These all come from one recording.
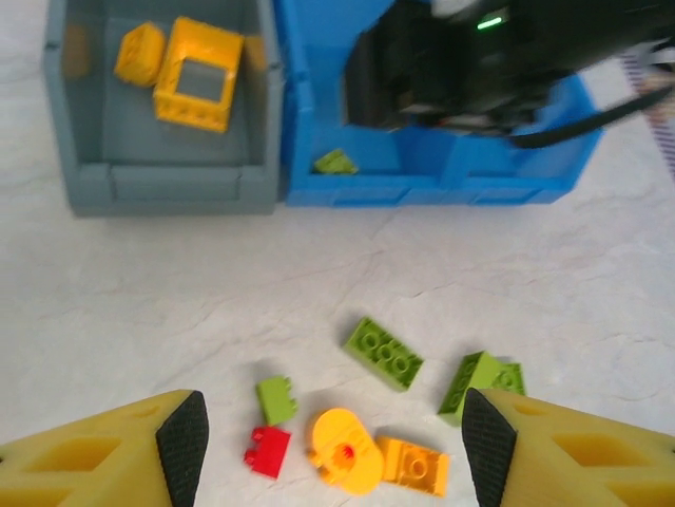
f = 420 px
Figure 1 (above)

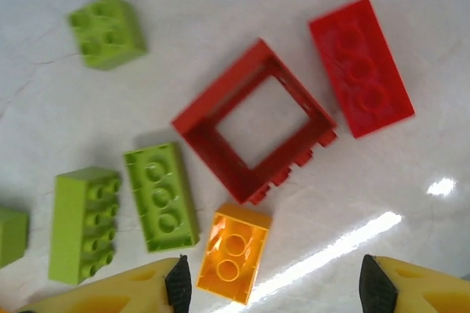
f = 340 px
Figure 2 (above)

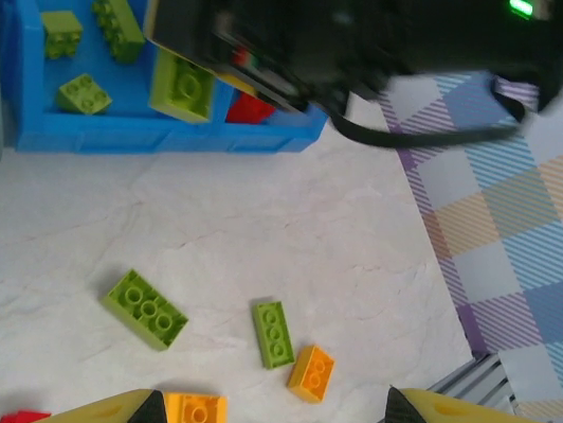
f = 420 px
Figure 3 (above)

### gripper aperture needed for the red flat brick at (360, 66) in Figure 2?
Roughly 32 millimeters.

